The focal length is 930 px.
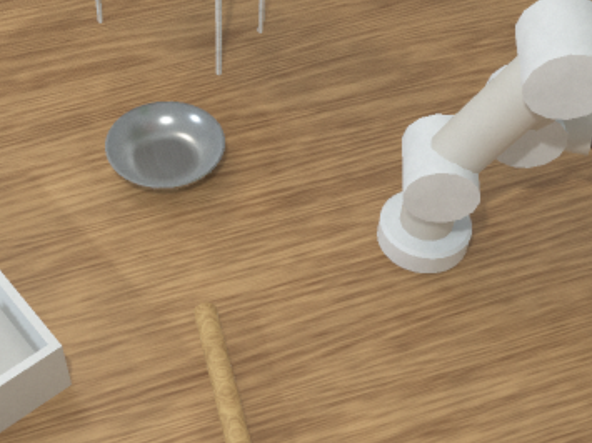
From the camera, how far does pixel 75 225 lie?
1066mm

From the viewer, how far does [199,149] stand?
45.15 inches

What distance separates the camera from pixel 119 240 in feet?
3.465

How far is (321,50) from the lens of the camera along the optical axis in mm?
1284

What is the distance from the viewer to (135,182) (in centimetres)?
107.2
